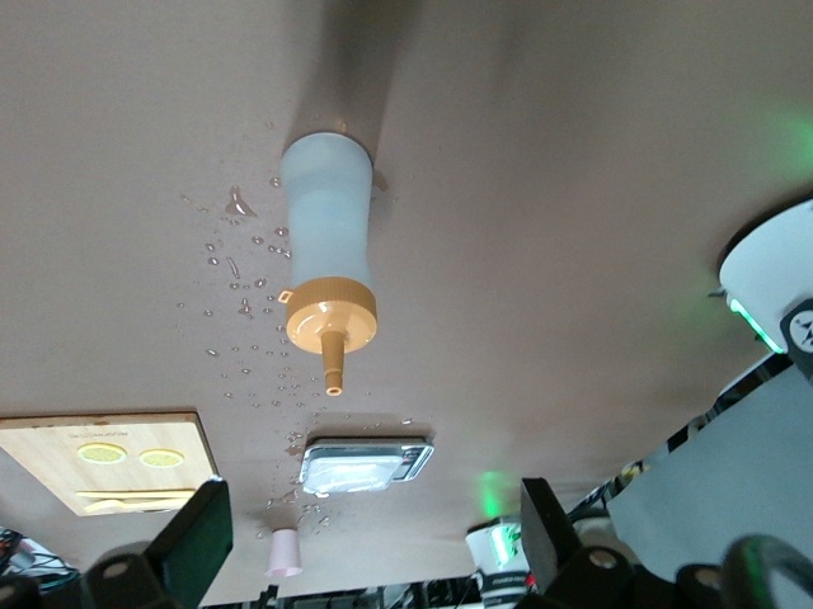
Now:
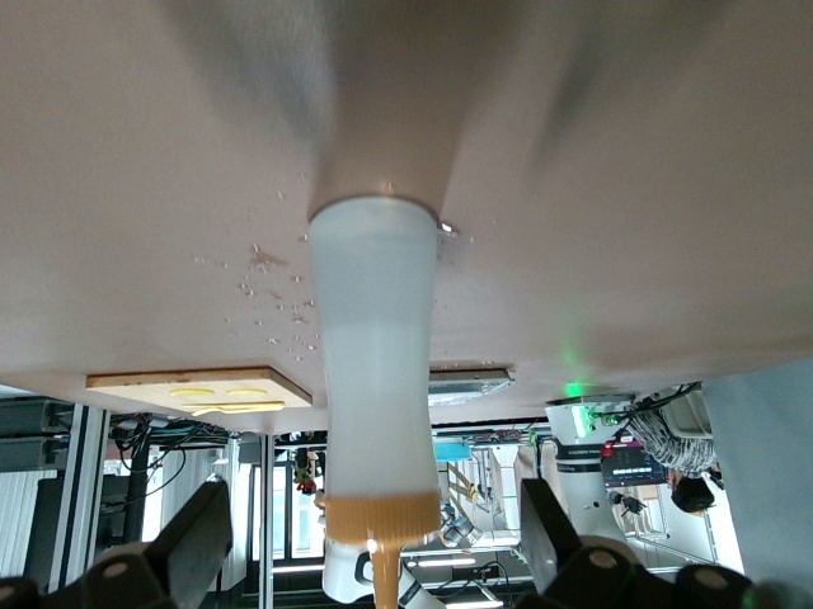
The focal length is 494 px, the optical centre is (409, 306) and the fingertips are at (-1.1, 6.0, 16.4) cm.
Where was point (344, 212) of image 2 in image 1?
[311, 140]
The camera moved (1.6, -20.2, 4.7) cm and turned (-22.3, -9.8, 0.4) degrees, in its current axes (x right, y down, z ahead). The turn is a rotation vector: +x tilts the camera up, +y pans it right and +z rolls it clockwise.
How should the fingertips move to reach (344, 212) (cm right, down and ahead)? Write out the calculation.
Same point in image 1: (311, 140)
Lens distortion: small
Without the rotation = (311, 140) rotated by (22.3, 9.8, -0.4) degrees = (382, -114)
Disparity in y = -114 - 212 = -326 px
Pixels from centre = -114 - 306 = -420 px
Depth = (focal length * move down - pixels from centre * move ahead) / disparity = (494 * (-20.2) - (-420) * 4.7) / (-326) = (-9978.8 - (-1974)) / (-326) = -8004.8 / (-326) = 24.6 cm
Right of the camera = (x - centre x) * depth / focal length = (344 - 409) * 24.6 / 494 = -3.2 cm
Down from the camera = (y - centre y) * depth / focal length = (212 - 306) * 24.6 / 494 = -4.7 cm
Offset = (right, down, depth) - fingertips = (-3.2, -4.7, 24.6) - (-1.1, 6.0, 16.4) = (-2.1, -10.7, 8.2) cm
If I closed now, would that point be between the fingertips? no
